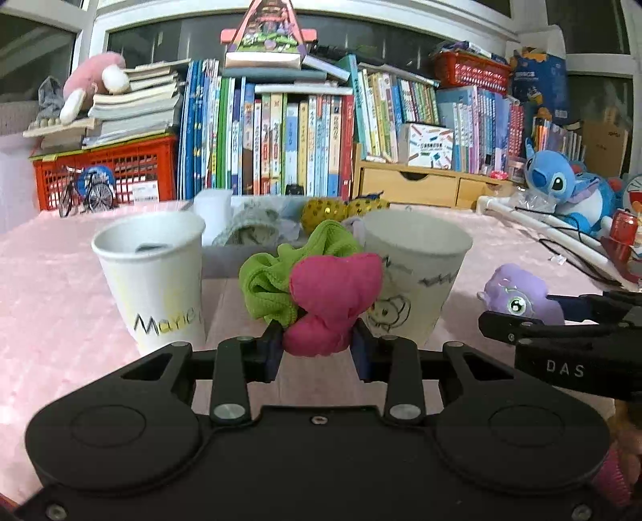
Prompt: How far does pixel <495, 295> lie from the point of view of this shot?
Response: 19.2 cm

Prompt: I'd like the distance from the camera to pixel <281, 457>.
Response: 4.7 cm

Prompt: Work out how far pixel <74, 197> is from the camera's viewpoint.
Response: 46.2 cm

Prompt: From the camera, how far is pixel <333, 332>?
Response: 12.7 cm

Prompt: Find the distance between pixel <458, 344> and pixel <68, 249>.
Response: 46.4 cm

Prompt: Which is nearer to us in this shot, pixel <288, 341> or pixel <458, 344>?
Response: Pixel <458, 344>

Prompt: Tell me the distance from the camera to pixel <68, 249>.
Response: 31.5 cm

